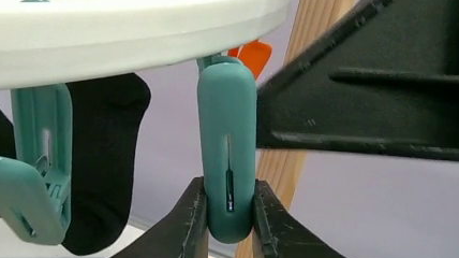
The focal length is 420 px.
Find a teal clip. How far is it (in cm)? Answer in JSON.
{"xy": [227, 88], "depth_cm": 10.9}
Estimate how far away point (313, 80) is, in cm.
12.0
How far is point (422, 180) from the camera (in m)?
0.62
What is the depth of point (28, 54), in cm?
8.5
